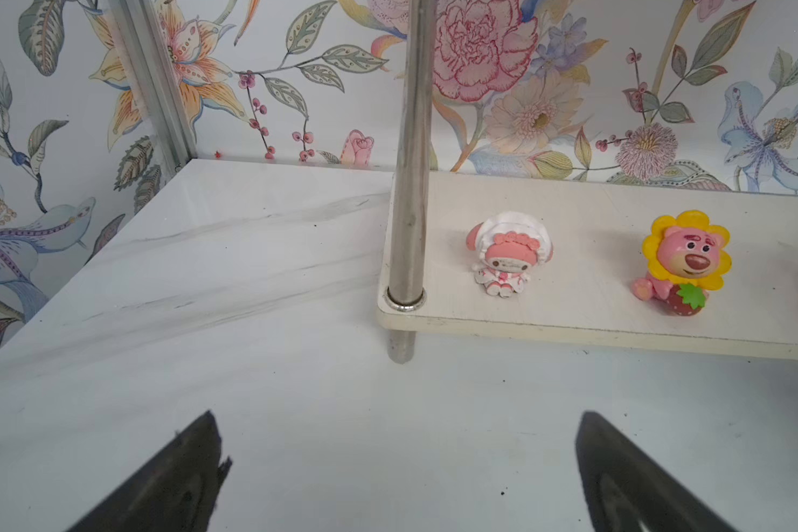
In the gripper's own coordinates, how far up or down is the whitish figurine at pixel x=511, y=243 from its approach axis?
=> 30 millimeters down
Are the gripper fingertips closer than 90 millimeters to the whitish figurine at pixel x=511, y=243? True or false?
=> False
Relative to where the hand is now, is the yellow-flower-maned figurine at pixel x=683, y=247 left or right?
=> Right
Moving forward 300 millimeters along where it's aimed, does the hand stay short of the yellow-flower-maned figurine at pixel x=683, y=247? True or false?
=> False
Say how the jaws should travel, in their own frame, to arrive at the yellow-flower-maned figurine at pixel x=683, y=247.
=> 195 millimeters to the right, 35 millimeters down, 155 millimeters forward
